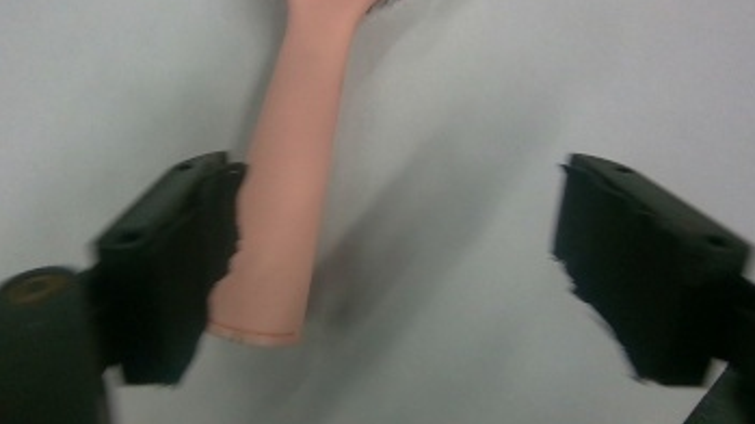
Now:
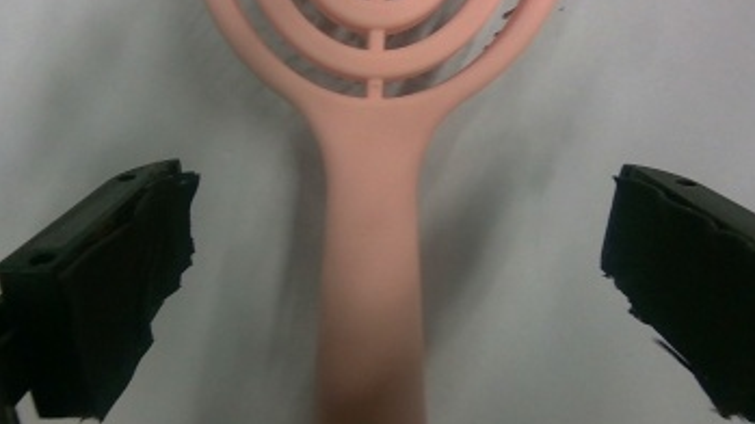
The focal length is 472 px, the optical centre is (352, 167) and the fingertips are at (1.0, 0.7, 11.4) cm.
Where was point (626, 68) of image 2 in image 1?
[532, 17]
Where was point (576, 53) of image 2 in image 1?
out of view
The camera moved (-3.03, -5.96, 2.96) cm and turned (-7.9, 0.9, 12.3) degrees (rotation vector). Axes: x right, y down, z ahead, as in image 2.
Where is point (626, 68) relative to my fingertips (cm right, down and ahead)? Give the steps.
In image 1: (532, 17)
Lens distortion: small
Corrected for the turn = (532, 17) rotated by (7.9, -0.9, -12.3) degrees = (489, -94)
Parallax in y = -94 - 68 = -162 px
Pixels from centre = -94 - 167 = -261 px
Depth = (focal length * move down - pixels from centre * move ahead) / parallax = (472 * (-5.96) - (-261) * 2.96) / (-162) = (-2813.12 - (-772.56)) / (-162) = -2040.56 / (-162) = 12.6 cm
Right of the camera = (x - centre x) * depth / focal length = (626 - 352) * 12.6 / 472 = 7.3 cm
Down from the camera = (y - centre y) * depth / focal length = (68 - 167) * 12.6 / 472 = -2.6 cm
Offset = (right, down, depth) - fingertips = (7.3, -2.6, 12.6) - (1.0, 0.7, 11.4) = (6.3, -3.3, 1.2) cm
If I closed now, would that point be between the fingertips? no
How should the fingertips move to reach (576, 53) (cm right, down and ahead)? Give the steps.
In image 1: out of view, so can't triangulate
Depth by eye ≈ 12.3 cm
Right of the camera = (x - centre x) * depth / focal length = (576 - 352) * 12.3 / 472 = 5.8 cm
Down from the camera = (y - centre y) * depth / focal length = (53 - 167) * 12.3 / 472 = -3.0 cm
Offset = (right, down, depth) - fingertips = (5.8, -3.0, 12.3) - (1.0, 0.7, 11.4) = (4.8, -3.7, 0.9) cm
If I closed now, would that point be between the fingertips? no
